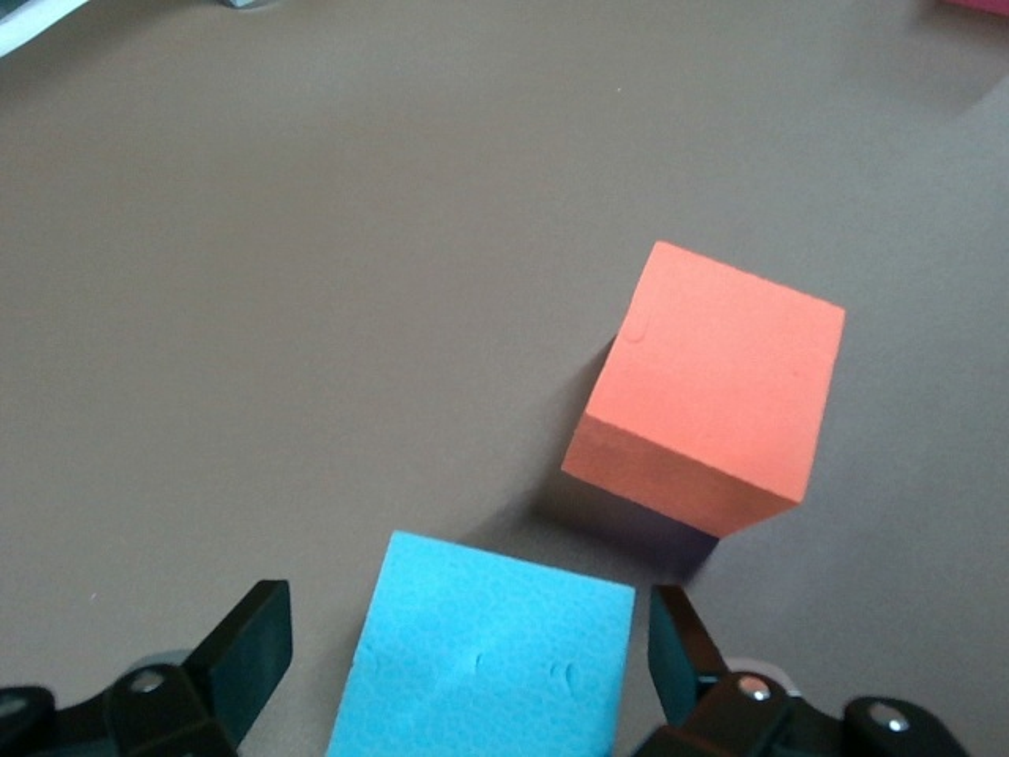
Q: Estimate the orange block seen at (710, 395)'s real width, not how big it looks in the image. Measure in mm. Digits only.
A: 59
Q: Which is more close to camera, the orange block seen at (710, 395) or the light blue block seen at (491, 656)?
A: light blue block
